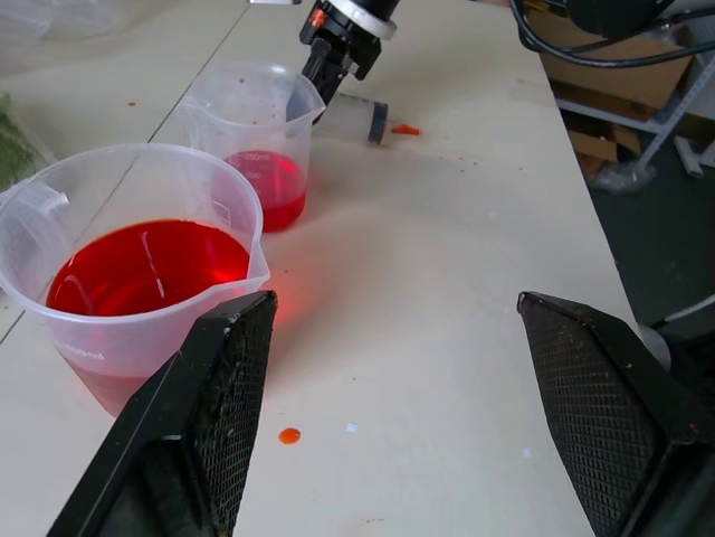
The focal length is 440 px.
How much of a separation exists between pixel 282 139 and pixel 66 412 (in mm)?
191

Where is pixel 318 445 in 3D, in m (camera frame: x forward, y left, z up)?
(0.228, 0.018, -0.090)

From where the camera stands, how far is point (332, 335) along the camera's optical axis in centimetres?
27.0

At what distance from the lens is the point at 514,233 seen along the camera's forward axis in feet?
1.160

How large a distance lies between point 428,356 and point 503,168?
22.5 cm

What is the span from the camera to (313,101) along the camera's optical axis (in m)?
0.283

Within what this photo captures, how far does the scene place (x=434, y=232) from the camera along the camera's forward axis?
0.341 metres

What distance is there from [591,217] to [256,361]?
0.379 m

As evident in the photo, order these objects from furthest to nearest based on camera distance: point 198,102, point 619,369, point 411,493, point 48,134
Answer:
point 48,134 → point 198,102 → point 411,493 → point 619,369

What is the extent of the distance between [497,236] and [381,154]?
0.126 m

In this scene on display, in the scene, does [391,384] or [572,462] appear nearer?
[572,462]

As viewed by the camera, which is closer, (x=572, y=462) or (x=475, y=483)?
(x=572, y=462)

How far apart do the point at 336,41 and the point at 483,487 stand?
1.016ft

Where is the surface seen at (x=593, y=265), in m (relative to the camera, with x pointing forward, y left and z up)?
(0.343, -0.188, 0.005)

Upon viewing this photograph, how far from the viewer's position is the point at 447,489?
0.222m

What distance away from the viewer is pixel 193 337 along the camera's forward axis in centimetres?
7.3

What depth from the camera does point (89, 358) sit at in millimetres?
165

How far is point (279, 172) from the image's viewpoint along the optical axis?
28.9 cm

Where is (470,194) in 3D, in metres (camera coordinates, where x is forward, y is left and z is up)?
(0.379, -0.100, 0.067)

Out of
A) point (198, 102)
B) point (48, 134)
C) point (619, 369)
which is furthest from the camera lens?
point (48, 134)

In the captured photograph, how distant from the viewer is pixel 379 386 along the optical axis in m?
0.253

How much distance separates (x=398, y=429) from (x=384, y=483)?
0.097 feet

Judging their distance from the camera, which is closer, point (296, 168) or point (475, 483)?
point (475, 483)
